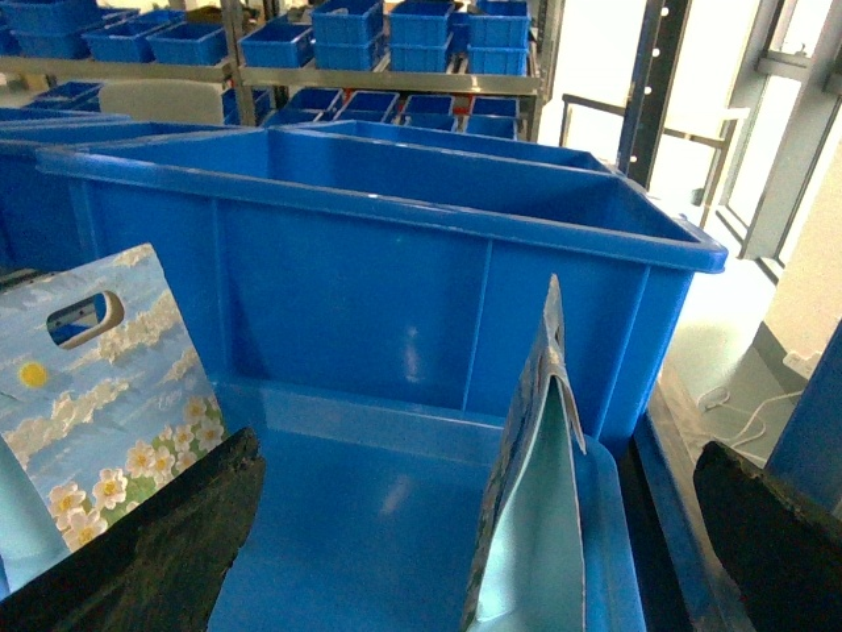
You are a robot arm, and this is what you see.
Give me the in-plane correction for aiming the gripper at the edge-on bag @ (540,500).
3.1 cm to the right, 9.2 cm down
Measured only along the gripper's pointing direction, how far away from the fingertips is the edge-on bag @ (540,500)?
7.1 cm
